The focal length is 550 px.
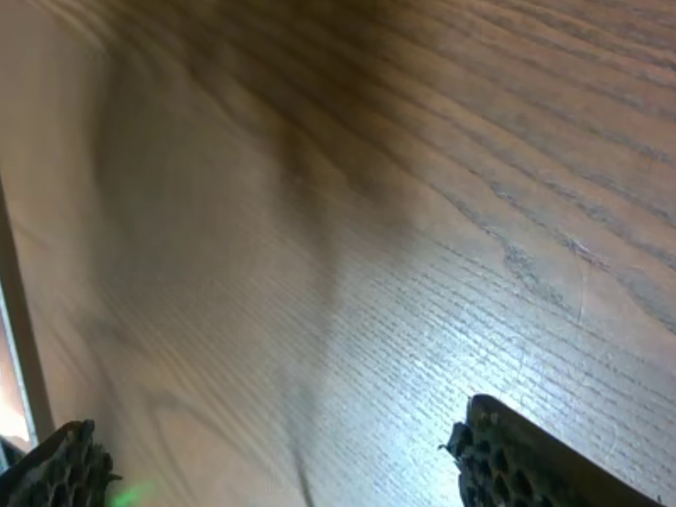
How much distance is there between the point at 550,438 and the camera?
0.267 ft

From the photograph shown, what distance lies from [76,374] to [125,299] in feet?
0.373

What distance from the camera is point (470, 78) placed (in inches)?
8.94

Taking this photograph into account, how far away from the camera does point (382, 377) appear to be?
0.885 feet

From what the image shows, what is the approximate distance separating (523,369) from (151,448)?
0.936 ft

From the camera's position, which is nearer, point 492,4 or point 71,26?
point 492,4

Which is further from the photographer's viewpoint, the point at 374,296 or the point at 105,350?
the point at 105,350

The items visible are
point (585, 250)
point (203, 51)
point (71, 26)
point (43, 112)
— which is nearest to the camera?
point (585, 250)

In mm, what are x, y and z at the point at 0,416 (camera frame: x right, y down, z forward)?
(-118, 58, 177)

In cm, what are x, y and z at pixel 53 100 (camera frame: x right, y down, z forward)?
(-22.6, -12.2, 40.8)

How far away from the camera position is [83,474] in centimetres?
8.6

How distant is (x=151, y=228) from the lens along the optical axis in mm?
358

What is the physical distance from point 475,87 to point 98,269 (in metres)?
0.307

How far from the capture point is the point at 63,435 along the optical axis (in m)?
0.080

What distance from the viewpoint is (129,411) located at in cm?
40.4

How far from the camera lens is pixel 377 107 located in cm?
25.2

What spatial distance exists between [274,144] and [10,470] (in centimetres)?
23.5

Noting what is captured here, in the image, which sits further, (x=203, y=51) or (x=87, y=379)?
(x=87, y=379)

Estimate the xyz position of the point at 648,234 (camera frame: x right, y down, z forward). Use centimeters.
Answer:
(10.4, -0.7, 20.2)

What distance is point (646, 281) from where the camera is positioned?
0.204 m

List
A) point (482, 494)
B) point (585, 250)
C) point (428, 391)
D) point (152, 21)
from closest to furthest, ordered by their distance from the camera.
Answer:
point (482, 494)
point (585, 250)
point (428, 391)
point (152, 21)

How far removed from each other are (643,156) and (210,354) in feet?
0.820

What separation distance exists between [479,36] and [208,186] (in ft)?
0.558
